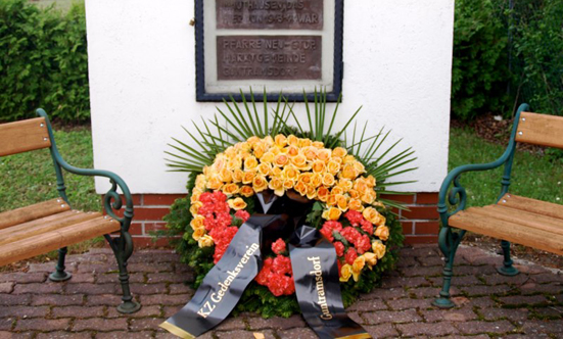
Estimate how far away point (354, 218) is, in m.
3.97
